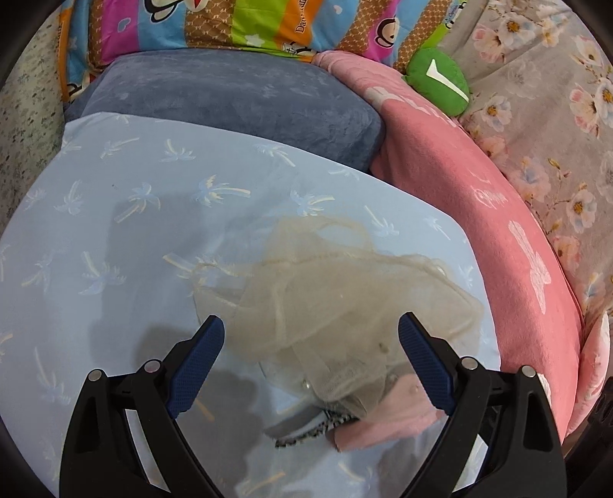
Q: What's the depth to the point at column 223, row 94? (Unit: millimeters)
A: 329 mm
Q: What's the depth to the point at column 156, row 194? (Unit: millimeters)
A: 181 mm
Q: What's the depth to the point at column 464, row 239? (Unit: millimeters)
A: 348 mm
Q: What's the depth to the point at column 434, row 185? (Unit: millimeters)
A: 456 mm
Q: What's the depth to the point at column 208, row 411? (Unit: millimeters)
A: 114 mm
Q: What's the depth to the point at column 221, row 137? (Unit: millimeters)
A: 255 mm
Q: I want to know how far the point at column 291, row 244 is from the camera. (Unit: millimeters)
A: 204 mm
Q: How far from the point at column 156, row 194 is the point at column 208, row 411? (Unit: millimeters)
A: 187 mm
